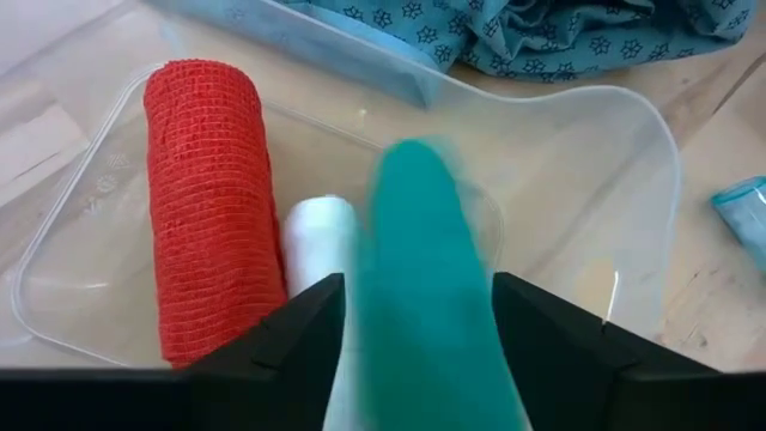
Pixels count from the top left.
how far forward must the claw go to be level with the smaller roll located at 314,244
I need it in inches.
0.9 in
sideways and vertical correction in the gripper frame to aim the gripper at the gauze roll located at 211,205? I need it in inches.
left 2.4 in and up 0.8 in
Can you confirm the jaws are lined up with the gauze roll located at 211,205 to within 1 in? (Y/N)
N
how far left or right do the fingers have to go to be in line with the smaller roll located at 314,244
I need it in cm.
left 3.4 cm
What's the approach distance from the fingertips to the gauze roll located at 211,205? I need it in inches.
0.5 in
